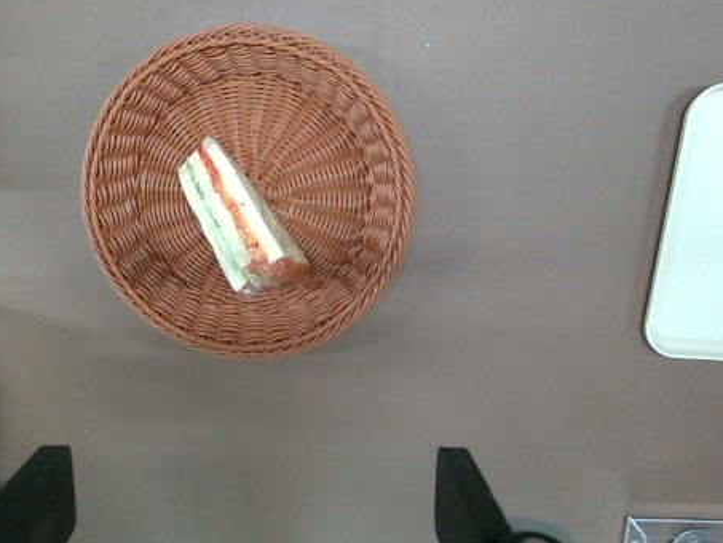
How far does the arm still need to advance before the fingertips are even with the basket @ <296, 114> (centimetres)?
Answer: Roughly 42.8 centimetres.
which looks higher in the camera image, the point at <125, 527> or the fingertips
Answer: The fingertips.
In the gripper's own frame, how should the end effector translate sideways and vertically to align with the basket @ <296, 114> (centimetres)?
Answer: Right: 0.6 centimetres, up: 11.6 centimetres.
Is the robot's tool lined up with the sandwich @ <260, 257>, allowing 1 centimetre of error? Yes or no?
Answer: No.
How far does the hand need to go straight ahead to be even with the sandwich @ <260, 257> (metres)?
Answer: Roughly 0.325 metres.
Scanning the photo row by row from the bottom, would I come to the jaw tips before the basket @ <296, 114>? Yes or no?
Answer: Yes.
